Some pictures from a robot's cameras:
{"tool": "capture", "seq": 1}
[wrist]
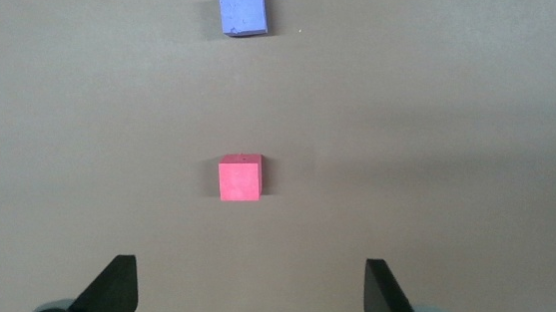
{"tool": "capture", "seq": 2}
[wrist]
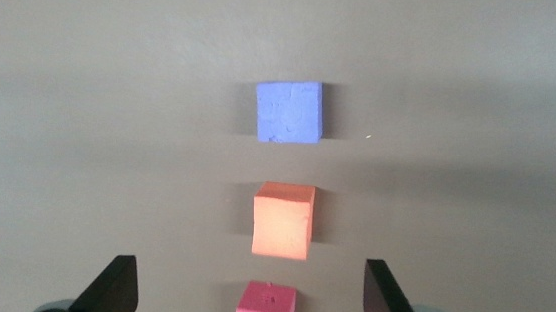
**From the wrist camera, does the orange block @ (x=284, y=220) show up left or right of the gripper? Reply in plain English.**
Relative to the end effector, the orange block @ (x=284, y=220) falls on the right.

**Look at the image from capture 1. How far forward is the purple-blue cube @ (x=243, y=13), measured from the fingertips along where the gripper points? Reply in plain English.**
Moving straight along its axis, the tool tip reaches the level of the purple-blue cube @ (x=243, y=13) after 15.5 inches.

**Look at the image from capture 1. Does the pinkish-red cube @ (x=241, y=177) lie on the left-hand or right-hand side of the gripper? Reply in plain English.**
To reach the pinkish-red cube @ (x=241, y=177), the hand has to go left.

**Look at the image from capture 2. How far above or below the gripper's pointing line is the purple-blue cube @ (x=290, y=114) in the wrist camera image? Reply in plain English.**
Aligning the fingers with the purple-blue cube @ (x=290, y=114), as seen in the wrist camera, takes a vertical move of 2.5 inches up.

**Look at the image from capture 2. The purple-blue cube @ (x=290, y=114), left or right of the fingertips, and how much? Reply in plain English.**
Compared with the fingertips, the purple-blue cube @ (x=290, y=114) sits off to the side by 1.0 inches to the right.

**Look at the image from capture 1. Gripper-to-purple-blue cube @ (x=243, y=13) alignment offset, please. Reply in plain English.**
To center the purple-blue cube @ (x=243, y=13) on the tool axis, the gripper moves 1.4 inches to the left and 7.8 inches up.

